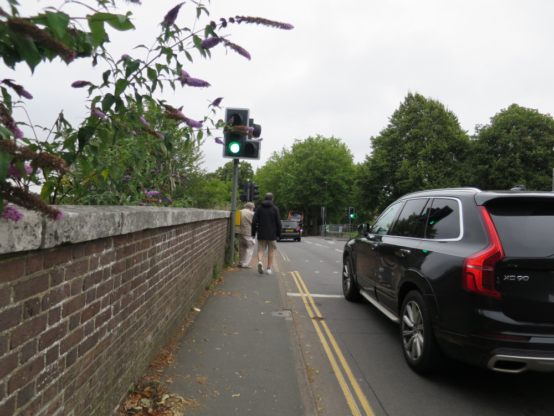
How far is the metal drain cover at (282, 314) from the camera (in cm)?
596.5
